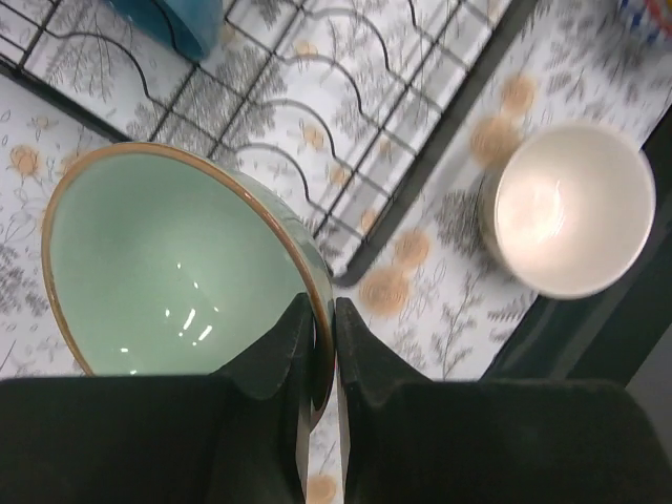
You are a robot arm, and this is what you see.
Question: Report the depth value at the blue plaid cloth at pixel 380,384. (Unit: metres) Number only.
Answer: no blue plaid cloth in this image

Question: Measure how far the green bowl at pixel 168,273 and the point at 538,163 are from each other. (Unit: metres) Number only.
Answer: 0.297

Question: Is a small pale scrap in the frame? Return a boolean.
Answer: false

